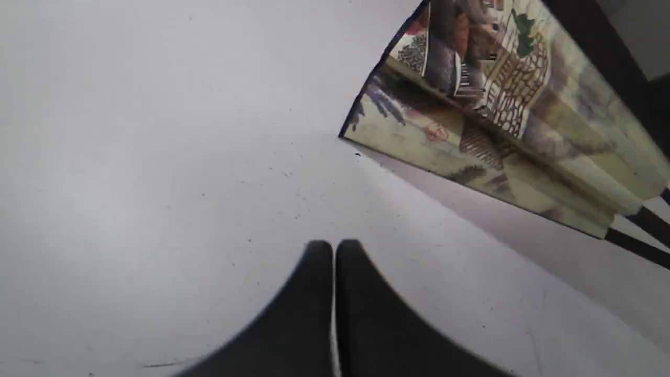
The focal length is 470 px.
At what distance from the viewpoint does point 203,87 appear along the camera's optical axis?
30.2 cm

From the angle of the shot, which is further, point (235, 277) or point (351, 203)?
point (351, 203)

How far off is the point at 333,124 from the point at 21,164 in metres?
0.19

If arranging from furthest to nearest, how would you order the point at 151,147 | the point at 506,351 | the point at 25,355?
the point at 506,351 → the point at 151,147 → the point at 25,355

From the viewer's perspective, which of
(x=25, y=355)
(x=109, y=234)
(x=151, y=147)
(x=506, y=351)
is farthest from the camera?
(x=506, y=351)

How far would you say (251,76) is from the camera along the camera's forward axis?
32.8cm

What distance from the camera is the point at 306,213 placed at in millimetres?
284

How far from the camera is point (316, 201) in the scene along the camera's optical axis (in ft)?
0.96

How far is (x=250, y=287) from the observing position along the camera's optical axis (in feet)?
0.79

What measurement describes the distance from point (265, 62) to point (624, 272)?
0.35 m

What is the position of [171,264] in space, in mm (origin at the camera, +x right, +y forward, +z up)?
(-77, 231, -50)

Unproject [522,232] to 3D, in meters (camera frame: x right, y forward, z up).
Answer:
(0.153, 0.376, -0.056)

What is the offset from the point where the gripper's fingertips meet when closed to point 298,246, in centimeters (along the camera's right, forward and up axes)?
(-1.9, 14.6, -1.9)

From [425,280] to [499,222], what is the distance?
0.339 ft

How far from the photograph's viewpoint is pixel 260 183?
0.28 m

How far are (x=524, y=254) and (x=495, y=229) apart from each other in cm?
3.0

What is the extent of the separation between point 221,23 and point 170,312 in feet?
0.69

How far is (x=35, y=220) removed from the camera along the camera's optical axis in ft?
0.70

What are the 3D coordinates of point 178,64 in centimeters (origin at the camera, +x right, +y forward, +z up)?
(-9.7, 30.3, 6.2)

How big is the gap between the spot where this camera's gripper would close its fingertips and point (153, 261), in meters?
0.14

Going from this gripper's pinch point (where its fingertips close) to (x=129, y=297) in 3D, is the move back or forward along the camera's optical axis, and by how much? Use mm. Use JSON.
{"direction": "forward", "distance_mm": 93}

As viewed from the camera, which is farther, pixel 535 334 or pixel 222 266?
pixel 535 334

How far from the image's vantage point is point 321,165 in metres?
0.31

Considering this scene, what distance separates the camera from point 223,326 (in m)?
0.23

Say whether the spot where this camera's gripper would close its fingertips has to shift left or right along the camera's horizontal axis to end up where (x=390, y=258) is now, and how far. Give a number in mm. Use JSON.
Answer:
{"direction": "right", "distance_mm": 36}

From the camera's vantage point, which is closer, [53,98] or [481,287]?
[53,98]
